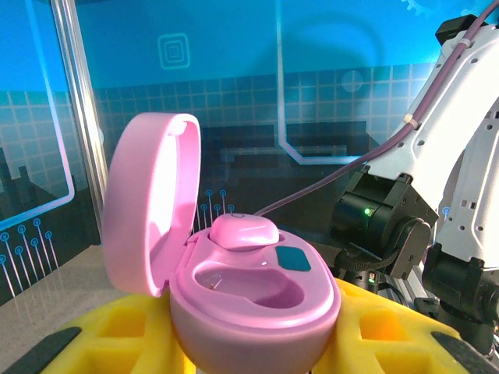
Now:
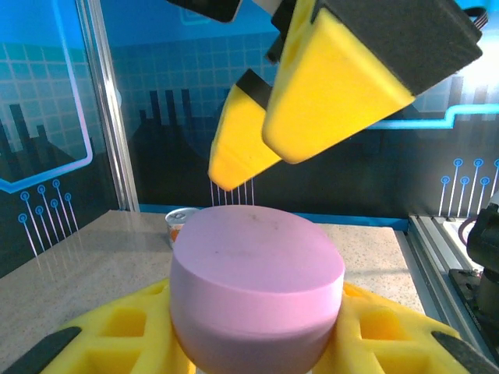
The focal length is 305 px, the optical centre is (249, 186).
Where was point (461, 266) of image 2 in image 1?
[426, 295]
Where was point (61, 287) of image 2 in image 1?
[40, 330]
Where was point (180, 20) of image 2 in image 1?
[160, 65]
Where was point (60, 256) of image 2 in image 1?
[39, 296]
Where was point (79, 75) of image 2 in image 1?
[62, 116]
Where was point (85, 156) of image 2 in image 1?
[67, 193]
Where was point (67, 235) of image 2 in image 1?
[47, 273]
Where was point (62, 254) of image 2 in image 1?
[41, 294]
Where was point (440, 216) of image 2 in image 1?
hidden
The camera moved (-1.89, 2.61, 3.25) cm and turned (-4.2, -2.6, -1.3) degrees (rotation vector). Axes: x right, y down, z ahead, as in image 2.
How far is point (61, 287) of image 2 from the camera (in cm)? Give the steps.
Match in image 1: (40, 330)
Lens distortion: small
Corrected for the turn = (40, 330) rotated by (4.2, 2.6, 1.3) degrees = (63, 296)
Shift in y = 296 - 287 = 9 px, too small to triangulate
Estimated depth: about 50.9 cm
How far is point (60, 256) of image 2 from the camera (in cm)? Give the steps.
Match in image 1: (39, 296)
Lens distortion: small
Corrected for the turn = (39, 296) rotated by (4.2, 2.6, 1.3) degrees = (61, 264)
Shift in y = 264 - 256 = 8 px, too small to triangulate
Estimated depth: about 60.4 cm
